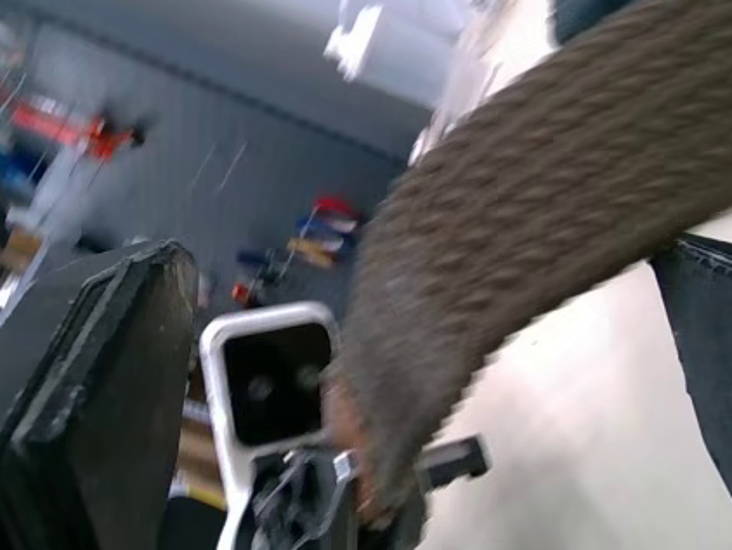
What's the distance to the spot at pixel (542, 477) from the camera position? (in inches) Looks like 11.4 inches.
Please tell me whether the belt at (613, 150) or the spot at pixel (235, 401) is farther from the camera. I'd go with the spot at pixel (235, 401).
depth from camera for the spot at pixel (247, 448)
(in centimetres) Looks like 24.5 centimetres.
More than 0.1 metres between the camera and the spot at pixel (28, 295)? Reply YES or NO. NO
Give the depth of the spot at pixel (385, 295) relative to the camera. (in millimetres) Estimated at 96 millimetres.
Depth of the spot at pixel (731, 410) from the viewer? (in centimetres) Approximately 8.0 centimetres.
